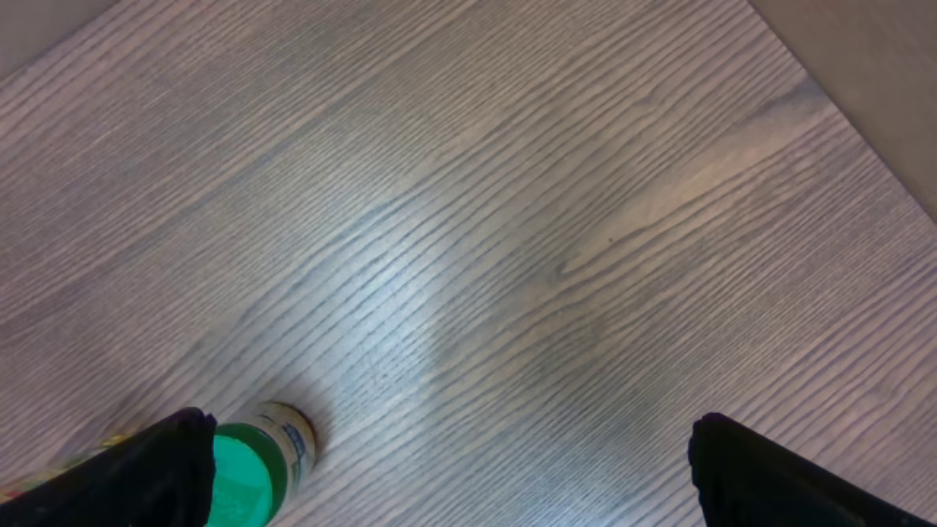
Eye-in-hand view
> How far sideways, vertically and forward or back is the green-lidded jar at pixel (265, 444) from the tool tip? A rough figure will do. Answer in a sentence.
The end effector reaches the green-lidded jar at pixel (265, 444) with its fingertips after moving 12 cm left, 14 cm down and 13 cm forward.
